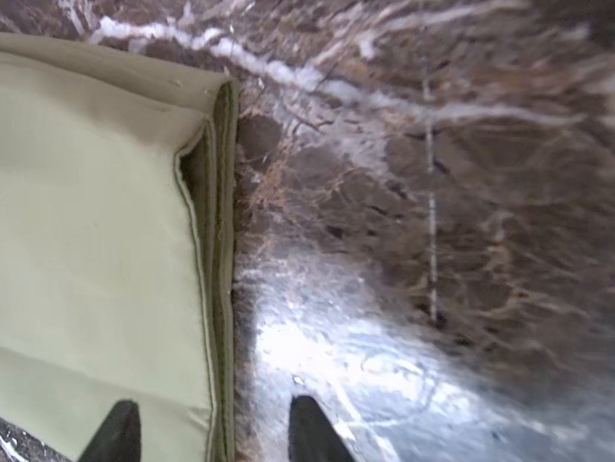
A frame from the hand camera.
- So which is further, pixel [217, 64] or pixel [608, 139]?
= pixel [217, 64]
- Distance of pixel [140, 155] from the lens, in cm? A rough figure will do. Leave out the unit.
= 11
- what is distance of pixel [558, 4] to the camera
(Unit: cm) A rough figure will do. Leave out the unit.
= 9
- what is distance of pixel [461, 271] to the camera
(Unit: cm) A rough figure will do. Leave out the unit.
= 11
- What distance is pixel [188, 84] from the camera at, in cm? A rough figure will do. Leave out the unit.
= 12
